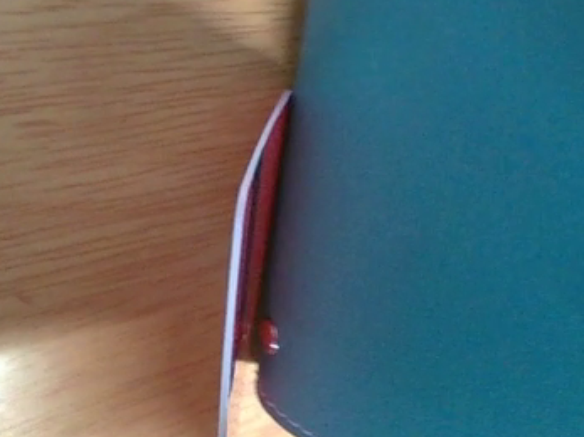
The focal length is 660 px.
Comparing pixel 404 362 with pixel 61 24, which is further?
pixel 404 362

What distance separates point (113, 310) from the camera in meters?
0.10

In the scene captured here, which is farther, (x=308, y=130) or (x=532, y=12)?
(x=308, y=130)

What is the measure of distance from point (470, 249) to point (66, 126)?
58 millimetres

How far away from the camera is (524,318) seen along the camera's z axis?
3.69 inches

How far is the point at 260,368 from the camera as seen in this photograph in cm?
12.4

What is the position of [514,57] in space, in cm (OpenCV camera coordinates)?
(2.7, -2.0, 8.6)

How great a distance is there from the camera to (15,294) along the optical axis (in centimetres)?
9.2

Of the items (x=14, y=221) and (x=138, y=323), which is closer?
(x=14, y=221)

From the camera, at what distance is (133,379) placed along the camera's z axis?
0.11 m

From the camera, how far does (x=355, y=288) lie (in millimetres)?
105

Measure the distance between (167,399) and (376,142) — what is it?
0.06 metres

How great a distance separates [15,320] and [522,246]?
0.238ft

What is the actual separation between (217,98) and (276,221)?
0.080ft

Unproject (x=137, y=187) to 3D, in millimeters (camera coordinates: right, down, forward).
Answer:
(-24, -5, 99)

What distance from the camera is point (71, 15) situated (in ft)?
0.27

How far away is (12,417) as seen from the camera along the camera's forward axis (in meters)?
0.10

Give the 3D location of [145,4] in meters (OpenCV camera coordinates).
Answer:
(-0.020, -0.029, 0.089)

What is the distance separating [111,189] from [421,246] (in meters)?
0.05

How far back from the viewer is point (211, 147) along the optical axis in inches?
4.14
